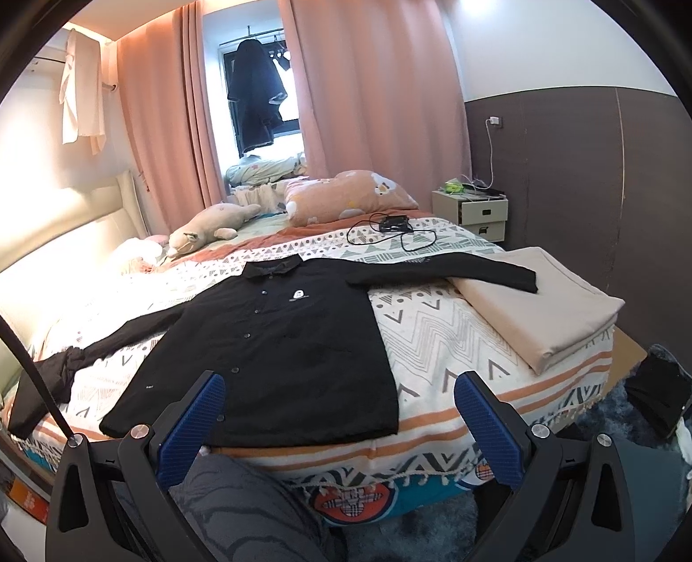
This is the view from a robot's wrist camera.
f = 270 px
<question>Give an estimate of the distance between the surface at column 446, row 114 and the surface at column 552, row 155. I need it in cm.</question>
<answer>89.0 cm.</answer>
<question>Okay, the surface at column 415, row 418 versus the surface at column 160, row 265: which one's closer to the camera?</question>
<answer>The surface at column 415, row 418.</answer>
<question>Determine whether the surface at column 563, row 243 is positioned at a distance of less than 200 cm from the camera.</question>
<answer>Yes.</answer>
